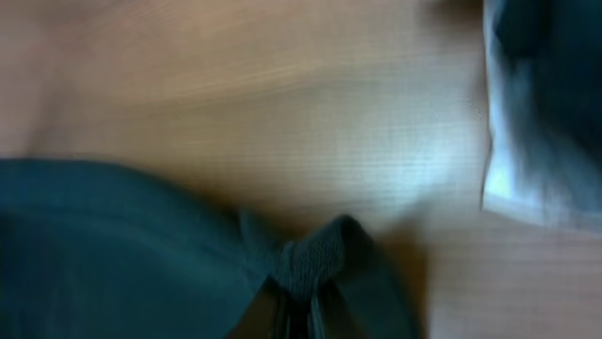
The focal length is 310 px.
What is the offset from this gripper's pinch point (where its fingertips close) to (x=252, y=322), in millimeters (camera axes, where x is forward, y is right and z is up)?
(-36, -9, 5)

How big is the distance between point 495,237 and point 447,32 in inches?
6.02

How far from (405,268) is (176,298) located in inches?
8.73

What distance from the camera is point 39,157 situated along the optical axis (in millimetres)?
421

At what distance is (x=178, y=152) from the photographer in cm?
32.5

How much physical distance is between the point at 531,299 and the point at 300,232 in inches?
6.51

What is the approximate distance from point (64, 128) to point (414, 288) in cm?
46.7

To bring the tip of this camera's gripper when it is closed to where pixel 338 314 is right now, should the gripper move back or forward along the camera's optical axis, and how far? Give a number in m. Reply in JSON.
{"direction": "back", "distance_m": 0.033}

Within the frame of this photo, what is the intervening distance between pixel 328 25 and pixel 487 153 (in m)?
0.166

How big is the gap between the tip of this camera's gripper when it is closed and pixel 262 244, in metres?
0.158

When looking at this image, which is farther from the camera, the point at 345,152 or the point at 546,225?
the point at 345,152

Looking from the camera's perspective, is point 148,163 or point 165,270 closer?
point 165,270

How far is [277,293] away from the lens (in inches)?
2.80

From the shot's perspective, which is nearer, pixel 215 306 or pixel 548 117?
pixel 548 117

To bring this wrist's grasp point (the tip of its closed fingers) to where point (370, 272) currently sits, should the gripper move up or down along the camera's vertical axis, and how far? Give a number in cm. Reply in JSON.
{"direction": "down", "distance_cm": 4.3}

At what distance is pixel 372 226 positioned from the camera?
238mm

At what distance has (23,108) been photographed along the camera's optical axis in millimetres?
457

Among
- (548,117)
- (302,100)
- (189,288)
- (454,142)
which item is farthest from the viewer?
(189,288)

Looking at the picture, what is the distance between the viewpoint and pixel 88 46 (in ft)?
1.330

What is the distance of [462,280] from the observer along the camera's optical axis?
0.210 metres

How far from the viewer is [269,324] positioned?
5.8cm

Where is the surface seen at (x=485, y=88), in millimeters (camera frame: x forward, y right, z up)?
(215, 133, 57)

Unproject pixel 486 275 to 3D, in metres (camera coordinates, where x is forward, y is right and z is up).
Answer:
(0.205, 0.128, -0.073)

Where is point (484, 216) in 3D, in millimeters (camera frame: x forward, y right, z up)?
(208, 128, -33)

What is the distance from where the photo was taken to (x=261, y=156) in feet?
0.930

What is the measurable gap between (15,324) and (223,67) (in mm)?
412

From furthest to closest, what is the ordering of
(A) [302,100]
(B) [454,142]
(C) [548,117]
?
(A) [302,100], (B) [454,142], (C) [548,117]
